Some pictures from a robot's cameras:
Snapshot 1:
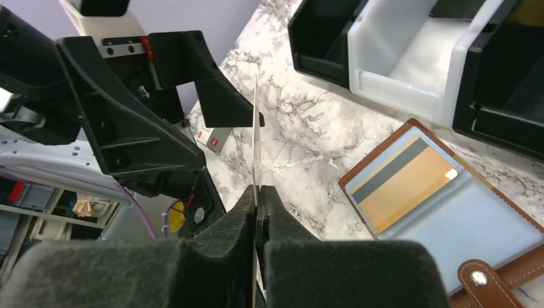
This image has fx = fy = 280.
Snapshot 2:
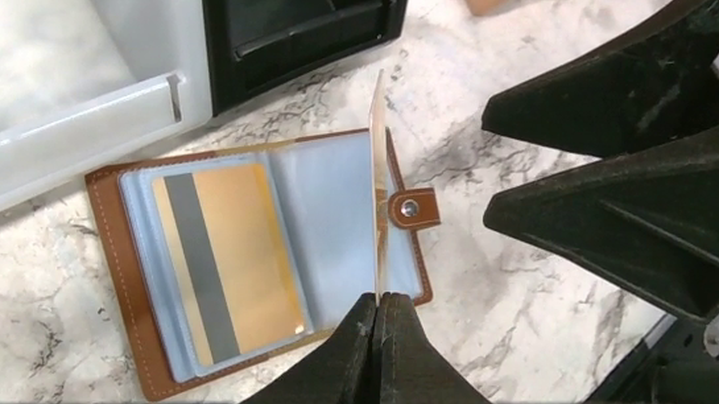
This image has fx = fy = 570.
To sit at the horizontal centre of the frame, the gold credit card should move right.
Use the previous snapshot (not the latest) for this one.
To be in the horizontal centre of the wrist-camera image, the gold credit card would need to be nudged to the left.
